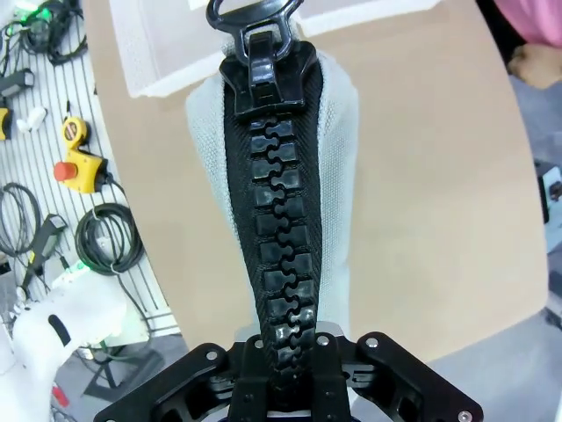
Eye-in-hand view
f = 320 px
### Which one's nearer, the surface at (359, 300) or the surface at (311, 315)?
the surface at (311, 315)

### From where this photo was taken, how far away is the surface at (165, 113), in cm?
about 41.6cm

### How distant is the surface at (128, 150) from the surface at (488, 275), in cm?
about 56.8cm

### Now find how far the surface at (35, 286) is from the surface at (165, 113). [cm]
about 62.0cm

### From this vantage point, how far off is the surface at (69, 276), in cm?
about 54.2cm

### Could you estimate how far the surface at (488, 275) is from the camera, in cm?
about 40.1cm

